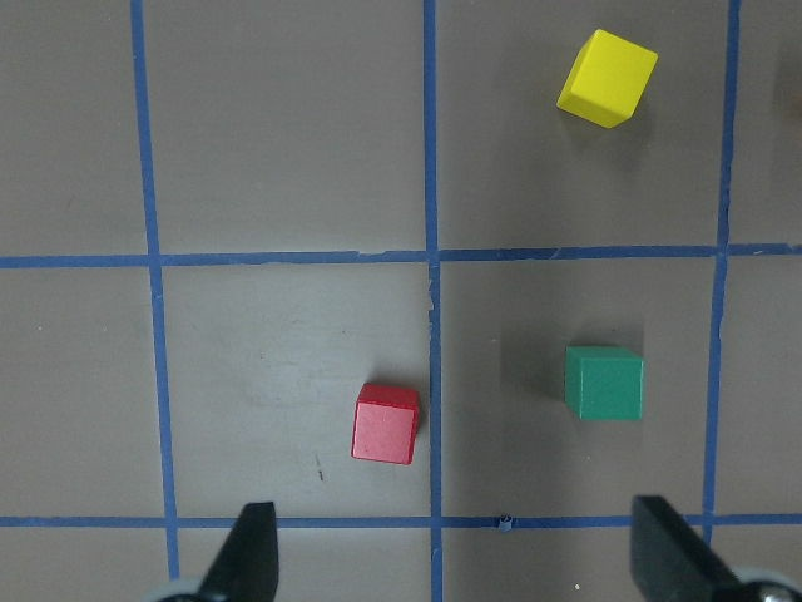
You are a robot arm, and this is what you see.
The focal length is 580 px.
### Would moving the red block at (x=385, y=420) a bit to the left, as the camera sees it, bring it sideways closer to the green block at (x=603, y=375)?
no

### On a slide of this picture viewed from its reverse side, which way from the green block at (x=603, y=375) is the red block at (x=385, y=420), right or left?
right

